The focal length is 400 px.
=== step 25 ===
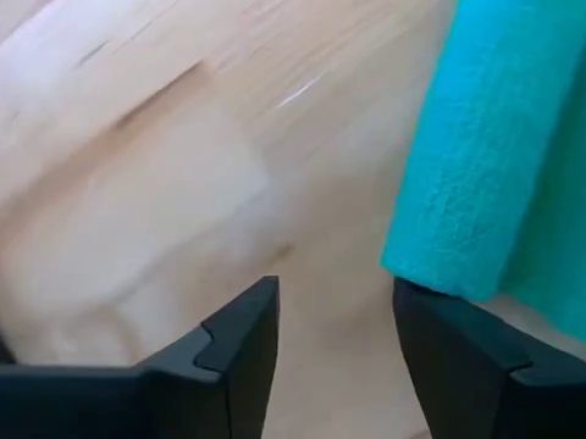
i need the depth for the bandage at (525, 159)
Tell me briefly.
Roughly 9.1 cm.
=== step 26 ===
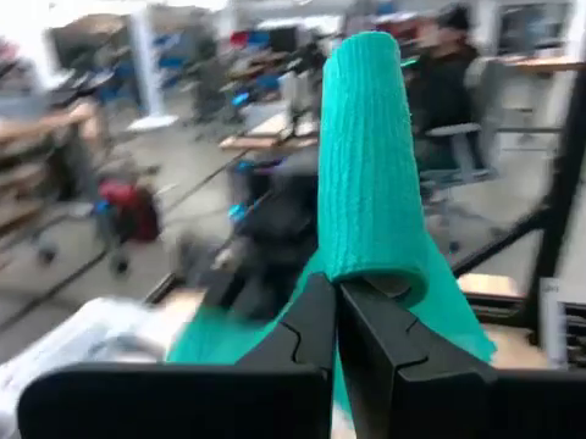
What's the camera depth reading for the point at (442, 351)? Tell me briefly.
Around 6.3 cm.
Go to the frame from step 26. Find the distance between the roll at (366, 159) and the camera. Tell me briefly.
The depth is 11.5 cm.
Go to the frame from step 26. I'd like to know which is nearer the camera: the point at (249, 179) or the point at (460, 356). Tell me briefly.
Closer: the point at (460, 356)
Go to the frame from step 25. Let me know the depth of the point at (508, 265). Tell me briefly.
Looks like 11.1 cm.
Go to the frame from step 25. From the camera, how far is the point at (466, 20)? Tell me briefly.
The point at (466, 20) sits about 9.4 cm away.
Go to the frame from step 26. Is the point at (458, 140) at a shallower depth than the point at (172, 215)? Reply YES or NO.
YES
